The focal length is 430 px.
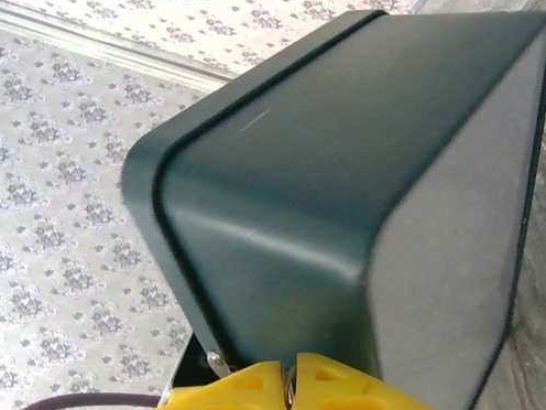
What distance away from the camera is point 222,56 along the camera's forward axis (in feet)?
2.459

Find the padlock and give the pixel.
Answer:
(213, 364)

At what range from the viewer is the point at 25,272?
2.299ft

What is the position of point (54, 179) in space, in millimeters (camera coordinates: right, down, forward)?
(-370, -44, 735)

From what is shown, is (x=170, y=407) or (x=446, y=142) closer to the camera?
(x=170, y=407)

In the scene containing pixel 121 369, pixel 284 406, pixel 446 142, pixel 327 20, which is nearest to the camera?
pixel 284 406

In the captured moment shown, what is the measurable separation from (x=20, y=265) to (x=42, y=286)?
0.160 feet

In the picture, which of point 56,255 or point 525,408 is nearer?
point 525,408

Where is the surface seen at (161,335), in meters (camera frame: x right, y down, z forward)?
(-0.189, 0.221, 0.724)

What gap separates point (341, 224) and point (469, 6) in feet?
1.231

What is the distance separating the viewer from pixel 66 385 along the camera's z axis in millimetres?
682

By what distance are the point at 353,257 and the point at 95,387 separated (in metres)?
0.742

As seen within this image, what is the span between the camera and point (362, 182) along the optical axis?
85mm

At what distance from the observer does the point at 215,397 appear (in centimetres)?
7.3

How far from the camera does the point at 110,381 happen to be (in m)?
0.695

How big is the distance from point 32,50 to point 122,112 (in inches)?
7.44

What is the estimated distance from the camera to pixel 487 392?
228 mm

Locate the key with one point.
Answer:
(291, 380)

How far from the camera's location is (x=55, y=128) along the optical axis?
29.52 inches
